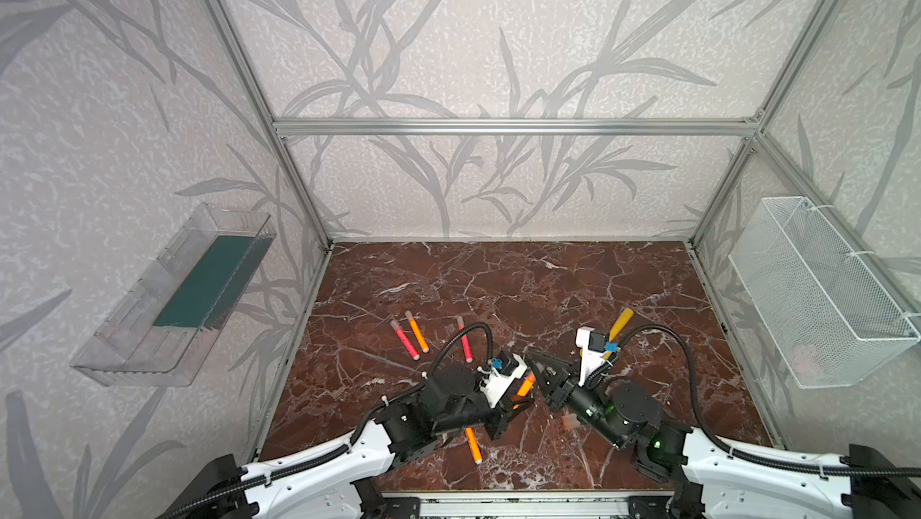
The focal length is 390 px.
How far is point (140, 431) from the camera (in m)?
0.64
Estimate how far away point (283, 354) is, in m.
1.04
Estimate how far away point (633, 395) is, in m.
0.55
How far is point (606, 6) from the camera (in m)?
0.79
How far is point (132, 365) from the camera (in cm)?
61.8
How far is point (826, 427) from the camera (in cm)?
79.7
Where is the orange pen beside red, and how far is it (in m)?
(409, 315), 1.050 m
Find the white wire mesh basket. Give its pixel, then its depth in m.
(834, 318), 0.634 m
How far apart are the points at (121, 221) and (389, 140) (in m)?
0.58
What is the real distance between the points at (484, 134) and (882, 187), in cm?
80.8
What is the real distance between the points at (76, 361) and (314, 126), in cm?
65.8
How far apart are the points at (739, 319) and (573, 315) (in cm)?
46.8
